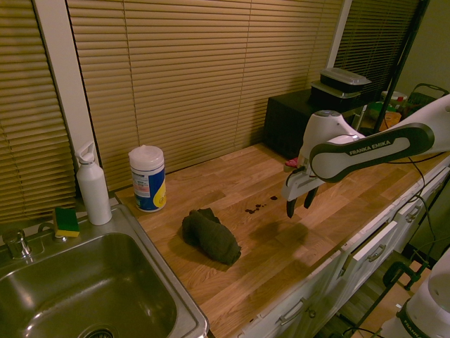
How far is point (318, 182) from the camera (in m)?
0.871
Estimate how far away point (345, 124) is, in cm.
71.2
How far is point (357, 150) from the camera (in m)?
0.596
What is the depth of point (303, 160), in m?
0.792
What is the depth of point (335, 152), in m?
0.627
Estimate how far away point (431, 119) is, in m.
0.519
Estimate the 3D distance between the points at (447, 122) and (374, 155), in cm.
13.0
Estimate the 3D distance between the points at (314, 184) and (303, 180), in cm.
7.8
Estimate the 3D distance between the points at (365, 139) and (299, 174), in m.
0.241
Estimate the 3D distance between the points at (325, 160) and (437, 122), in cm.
21.5
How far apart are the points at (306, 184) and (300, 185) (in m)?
0.027
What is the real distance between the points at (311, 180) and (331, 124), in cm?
19.8
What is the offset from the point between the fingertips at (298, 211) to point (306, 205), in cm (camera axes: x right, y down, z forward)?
3.1, -1.6, 2.0
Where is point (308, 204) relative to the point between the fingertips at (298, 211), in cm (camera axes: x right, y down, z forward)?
3.6, -2.2, 1.0
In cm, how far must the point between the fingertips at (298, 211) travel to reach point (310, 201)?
5.1
